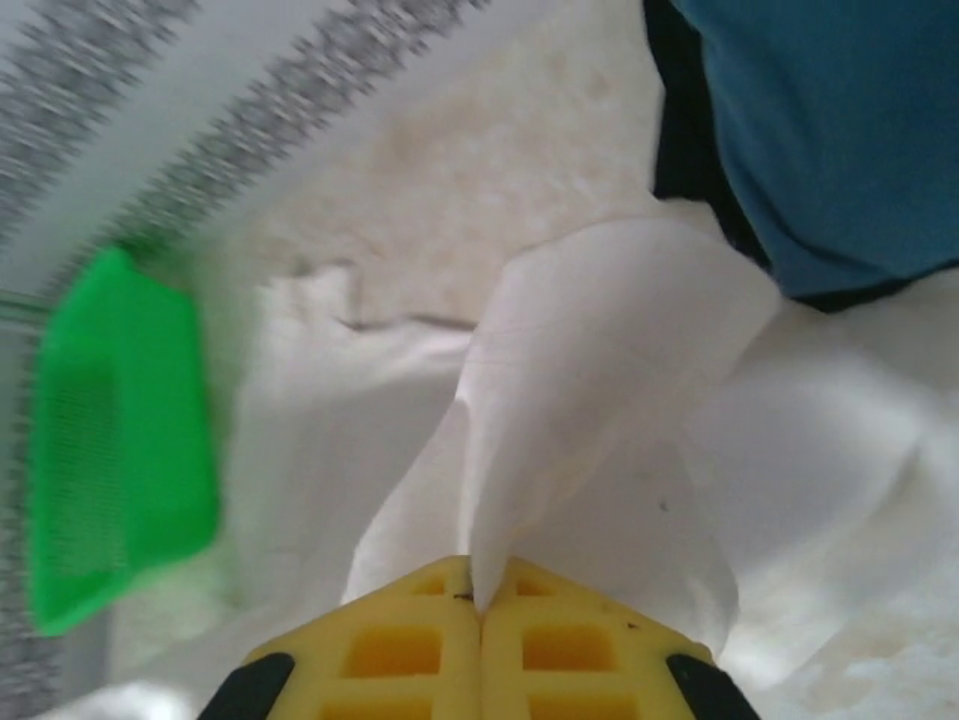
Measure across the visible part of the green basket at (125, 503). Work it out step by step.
Actual size ~ 33.9 cm
Edge pixels: (124, 254), (124, 591)
Size in pixels = 591 - 254 = 337 px
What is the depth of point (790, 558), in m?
0.272
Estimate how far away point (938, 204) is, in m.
0.215
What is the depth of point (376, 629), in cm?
7.1
